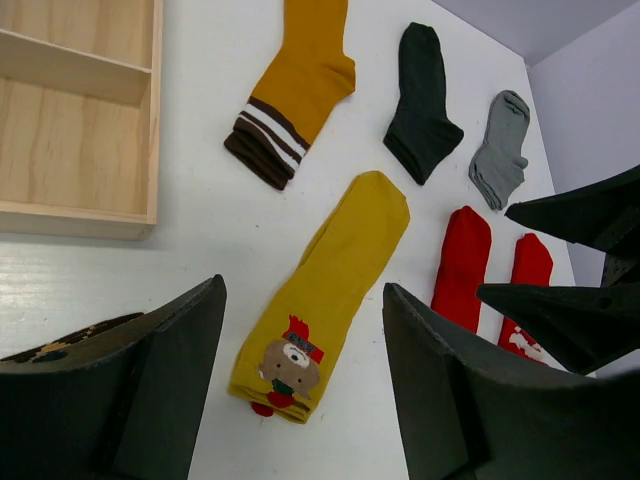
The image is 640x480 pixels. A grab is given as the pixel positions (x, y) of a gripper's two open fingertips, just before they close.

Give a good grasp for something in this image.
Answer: [[240, 164], [272, 124]]

